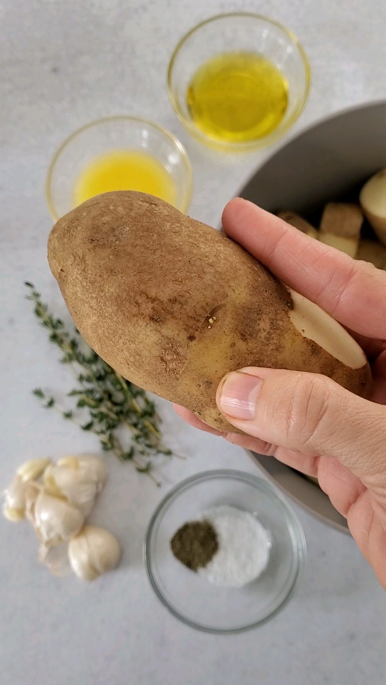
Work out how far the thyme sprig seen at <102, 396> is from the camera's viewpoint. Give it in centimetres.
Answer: Maybe 37.4 cm.
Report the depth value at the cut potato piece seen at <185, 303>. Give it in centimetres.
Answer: About 26.4 cm.
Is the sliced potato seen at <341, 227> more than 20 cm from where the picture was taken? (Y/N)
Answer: Y
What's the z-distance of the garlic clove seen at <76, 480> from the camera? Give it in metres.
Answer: Depth: 0.364 m.
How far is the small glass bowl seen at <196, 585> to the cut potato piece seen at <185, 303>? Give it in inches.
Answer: Around 7.1 in, point to point.
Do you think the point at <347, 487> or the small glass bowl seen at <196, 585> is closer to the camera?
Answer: The nearer one is the point at <347, 487>.
